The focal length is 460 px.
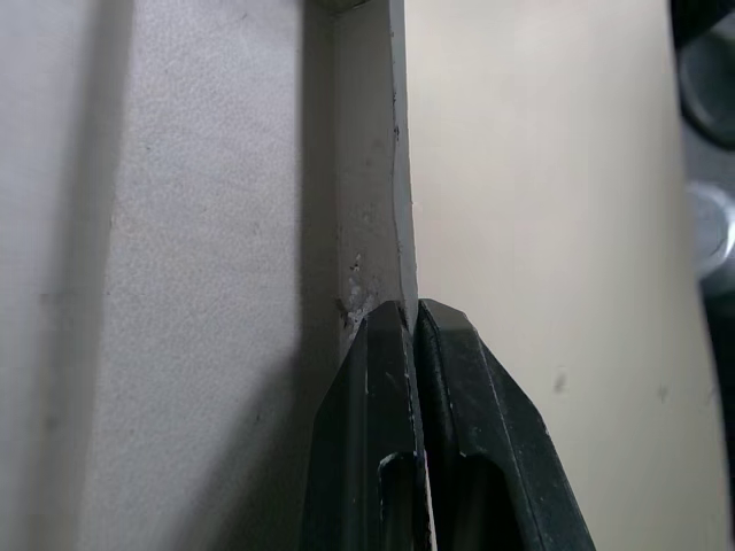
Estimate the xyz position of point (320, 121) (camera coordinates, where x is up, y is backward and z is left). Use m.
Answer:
(0.039, -0.112, 0.012)

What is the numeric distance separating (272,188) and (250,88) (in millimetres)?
25

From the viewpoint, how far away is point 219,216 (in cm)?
9.4

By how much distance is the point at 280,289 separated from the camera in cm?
9.7

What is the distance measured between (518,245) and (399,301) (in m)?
0.076

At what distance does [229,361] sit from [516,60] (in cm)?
15.2

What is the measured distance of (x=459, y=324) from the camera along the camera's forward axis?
0.079m

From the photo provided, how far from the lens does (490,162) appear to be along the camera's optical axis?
154 mm

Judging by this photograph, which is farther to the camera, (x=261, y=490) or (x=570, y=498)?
(x=261, y=490)

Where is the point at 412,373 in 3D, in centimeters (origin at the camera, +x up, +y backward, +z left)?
(-1.5, -7.2, -0.7)

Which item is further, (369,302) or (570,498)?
(369,302)

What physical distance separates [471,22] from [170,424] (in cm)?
16.6

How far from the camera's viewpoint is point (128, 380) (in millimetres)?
78

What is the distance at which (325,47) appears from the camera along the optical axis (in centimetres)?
11.8

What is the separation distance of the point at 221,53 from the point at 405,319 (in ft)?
0.245

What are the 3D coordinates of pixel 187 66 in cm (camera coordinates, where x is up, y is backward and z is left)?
(4.6, -9.9, 4.0)

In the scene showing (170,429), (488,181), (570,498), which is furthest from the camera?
(488,181)

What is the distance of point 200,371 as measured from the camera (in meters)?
0.083

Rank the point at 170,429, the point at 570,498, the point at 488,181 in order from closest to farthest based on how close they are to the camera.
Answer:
the point at 570,498
the point at 170,429
the point at 488,181

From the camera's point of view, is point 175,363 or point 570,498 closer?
point 570,498

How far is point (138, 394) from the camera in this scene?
7.8cm

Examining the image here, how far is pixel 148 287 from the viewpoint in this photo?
8.4 centimetres

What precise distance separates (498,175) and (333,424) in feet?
0.384
